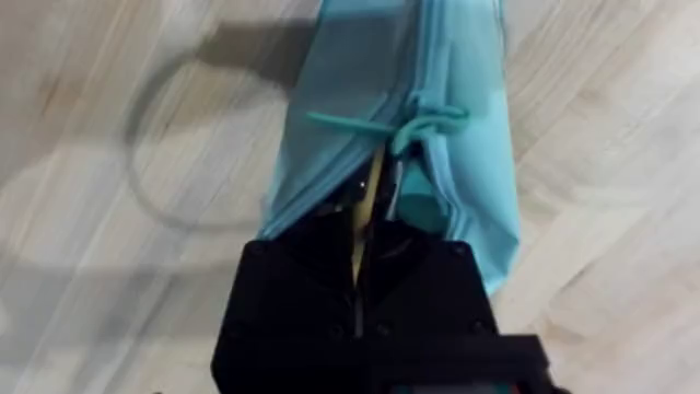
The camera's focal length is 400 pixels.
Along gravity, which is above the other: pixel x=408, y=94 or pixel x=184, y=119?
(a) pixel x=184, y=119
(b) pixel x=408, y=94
b
